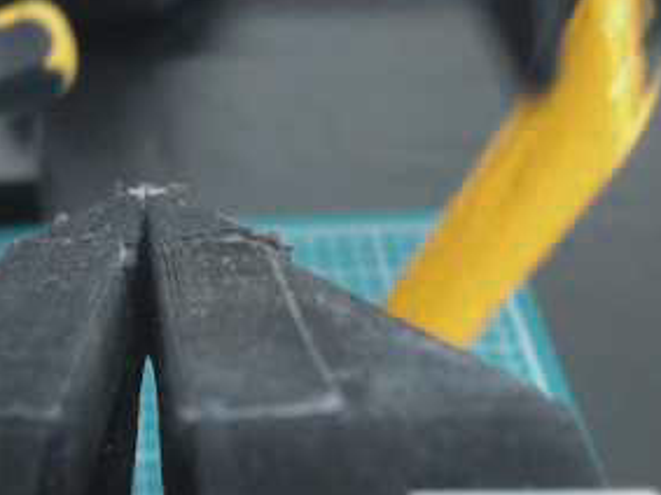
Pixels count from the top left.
**Question:** If I drew a straight line from the surface at (384, 405) to the surface at (199, 185), how long would it be? Roughly is fine. Tell me briefly.
**Answer:** About 58 cm, straight-line.

**Question:** How far is the surface at (295, 78) from me, looking through this camera? Roughly is fine. Tell me briefly.
**Answer:** 71 cm or so.

**Question:** Measure the straight-line distance from the surface at (295, 78) to the surface at (561, 171). Roughly is fine. Answer in a sentence.
**Answer:** It's about 37 cm.

**Question:** how far away is the surface at (561, 171) from the camera in this shot
Roughly is fine. Tell me briefly.
**Answer:** About 35 cm from the camera.

**Question:** how far away is the surface at (519, 325) from the camera in this shot
Roughly is fine. Tell me briefly.
**Answer:** Looks like 58 cm.

**Question:** which of the surface at (199, 185) and the surface at (384, 405) does the camera see from farther away
Answer in a sentence.
**Answer:** My answer is the surface at (199, 185).

